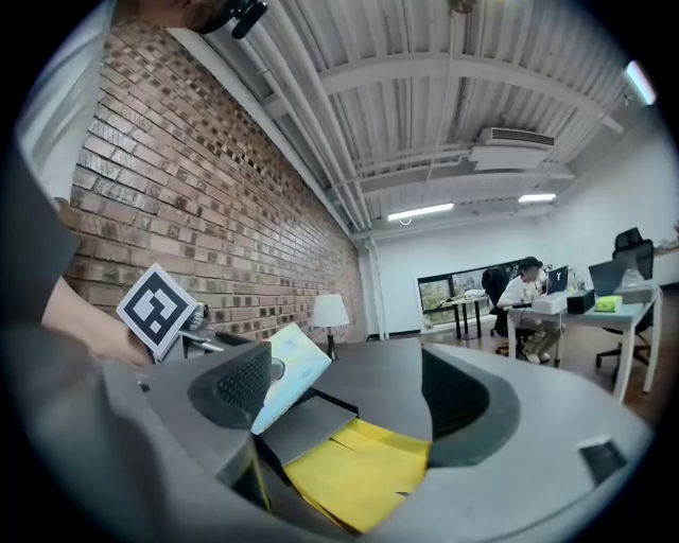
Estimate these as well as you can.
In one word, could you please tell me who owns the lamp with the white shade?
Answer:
Unknown
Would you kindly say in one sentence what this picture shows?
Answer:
It shows a gripper's fisheye view of an office with a brick wall, where a yellow item lies near the jaws and a person sits at a desk in the background.
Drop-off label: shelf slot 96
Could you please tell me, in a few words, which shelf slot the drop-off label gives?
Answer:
Shelf slot 96
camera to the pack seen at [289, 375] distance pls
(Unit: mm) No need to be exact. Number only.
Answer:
163
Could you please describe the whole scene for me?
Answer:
A wide, fisheye view shows dark gripper jaws in the foreground, with a yellow item and a light blue and yellow item near them. Behind them are a brick wall, a lamp with a white shade, and a bright office under a white ribbed ceiling. On the right, a person in a dark hat sits at a desk, with office chairs nearby.
